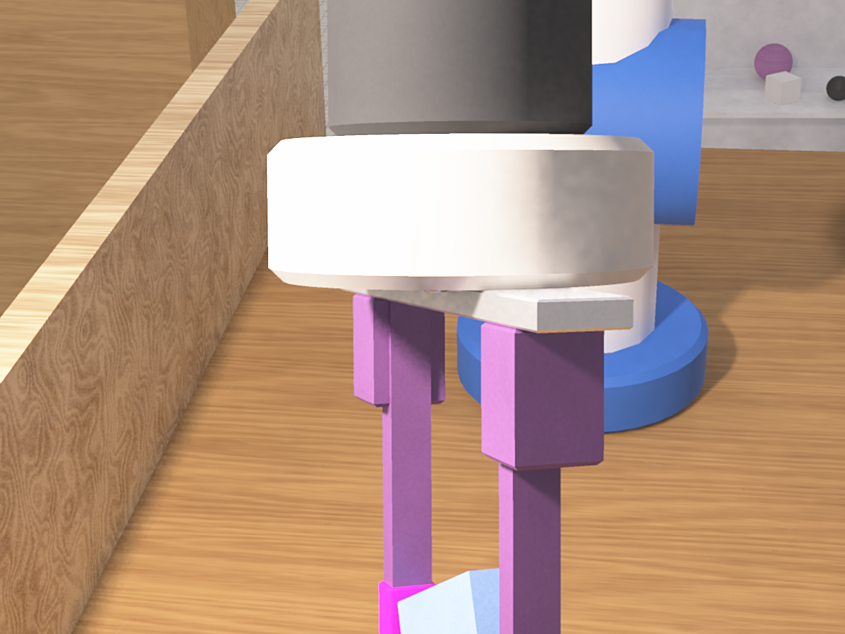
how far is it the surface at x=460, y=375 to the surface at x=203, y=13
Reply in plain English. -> 47.0 inches
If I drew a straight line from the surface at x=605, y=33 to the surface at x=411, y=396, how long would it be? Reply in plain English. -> 16.7 inches
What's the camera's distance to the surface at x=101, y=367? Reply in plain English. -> About 28.2 inches.
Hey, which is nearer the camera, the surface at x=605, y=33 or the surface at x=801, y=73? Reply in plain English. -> It looks like the surface at x=605, y=33 is nearer.
